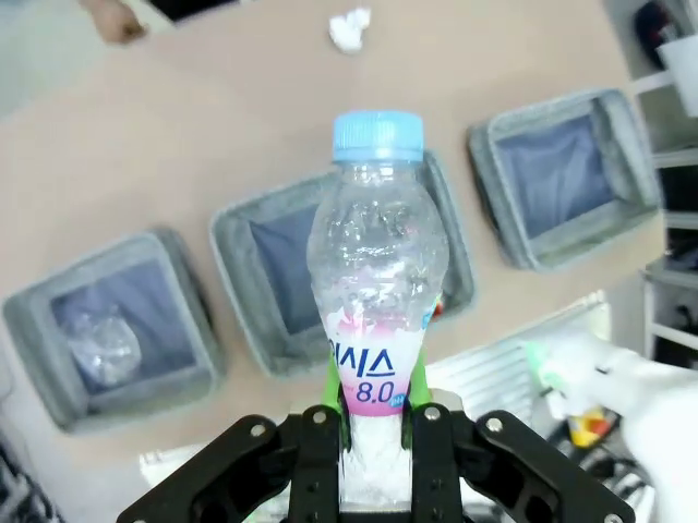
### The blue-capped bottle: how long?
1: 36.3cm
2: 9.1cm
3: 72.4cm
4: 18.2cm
2

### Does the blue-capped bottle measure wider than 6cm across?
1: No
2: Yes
1

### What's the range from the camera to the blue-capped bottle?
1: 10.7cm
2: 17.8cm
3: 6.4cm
1

